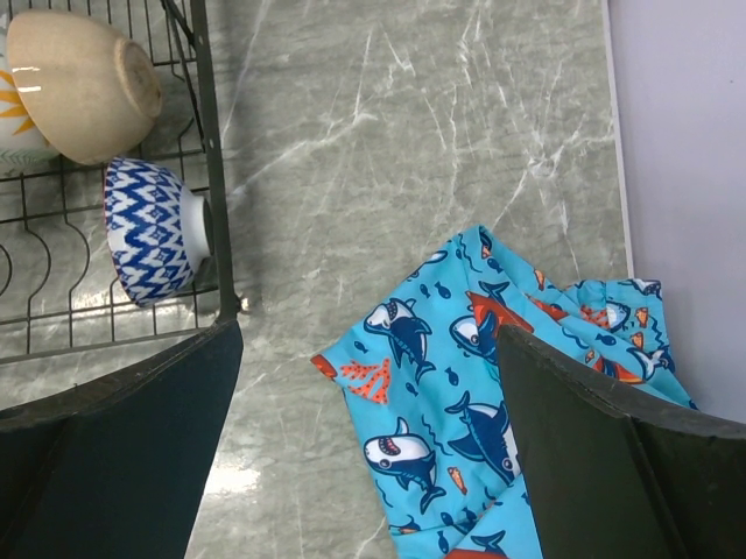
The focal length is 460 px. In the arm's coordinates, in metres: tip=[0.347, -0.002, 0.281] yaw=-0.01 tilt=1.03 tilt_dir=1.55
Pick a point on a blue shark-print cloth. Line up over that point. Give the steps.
Blue shark-print cloth: at (415, 372)
Spot straight below the gripper: (373, 341)
Offset right in the picture ≈ 0.036 m
Offset up in the picture ≈ -0.026 m
Picture right, in the arm's axes = (cos(yaw), sin(yaw)) = (cos(-0.01), sin(-0.01)) = (1.000, -0.010)
Picture up, in the arm's axes = (-sin(yaw), cos(yaw)) = (0.010, 1.000)
Move = offset right × picture right + offset up × picture up = 0.036 × (1.000, -0.010) + (-0.026) × (0.010, 1.000) = (0.036, -0.026) m
New position = tip + move = (0.347, -0.002) + (0.036, -0.026) = (0.383, -0.028) m
Distance to move = √(0.036² + (-0.026)²) = 0.044 m
Lined up already (within 0.02 m)? 0.044 ≥ 0.02, so no
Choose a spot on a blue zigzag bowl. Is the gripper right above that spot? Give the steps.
Blue zigzag bowl: at (156, 233)
Spot straight below the gripper: (373, 341)
Offset right in the picture ≈ -0.149 m
Offset up in the picture ≈ 0.072 m
Picture right, in the arm's axes = (cos(yaw), sin(yaw)) = (cos(-0.01), sin(-0.01)) = (1.000, -0.010)
Picture up, in the arm's axes = (-sin(yaw), cos(yaw)) = (0.010, 1.000)
Move = offset right × picture right + offset up × picture up = -0.149 × (1.000, -0.010) + 0.072 × (0.010, 1.000) = (-0.148, 0.073) m
New position = tip + move = (0.347, -0.002) + (-0.148, 0.073) = (0.199, 0.071) m
Distance to move = √((-0.148)² + 0.073²) = 0.165 m
Lined up (within 0.02 m)? 0.165 ≥ 0.02, so no
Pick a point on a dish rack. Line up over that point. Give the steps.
Dish rack: at (65, 303)
Spot straight below the gripper: (373, 341)
Offset right in the picture ≈ -0.276 m
Offset up in the picture ≈ 0.032 m
Picture right, in the arm's axes = (cos(yaw), sin(yaw)) = (cos(-0.01), sin(-0.01)) = (1.000, -0.010)
Picture up, in the arm's axes = (-sin(yaw), cos(yaw)) = (0.010, 1.000)
Move = offset right × picture right + offset up × picture up = -0.276 × (1.000, -0.010) + 0.032 × (0.010, 1.000) = (-0.276, 0.035) m
New position = tip + move = (0.347, -0.002) + (-0.276, 0.035) = (0.071, 0.033) m
Distance to move = √((-0.276)² + 0.035²) = 0.278 m
Lined up already (within 0.02 m)? 0.278 ≥ 0.02, so no
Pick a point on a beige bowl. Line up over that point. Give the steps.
Beige bowl: at (86, 80)
Spot straight below the gripper: (373, 341)
Offset right in the picture ≈ -0.208 m
Offset up in the picture ≈ 0.184 m
Picture right, in the arm's axes = (cos(yaw), sin(yaw)) = (cos(-0.01), sin(-0.01)) = (1.000, -0.010)
Picture up, in the arm's axes = (-sin(yaw), cos(yaw)) = (0.010, 1.000)
Move = offset right × picture right + offset up × picture up = -0.208 × (1.000, -0.010) + 0.184 × (0.010, 1.000) = (-0.206, 0.186) m
New position = tip + move = (0.347, -0.002) + (-0.206, 0.186) = (0.141, 0.184) m
Distance to move = √((-0.206)² + 0.186²) = 0.278 m
Lined up already (within 0.02 m)? 0.278 ≥ 0.02, so no
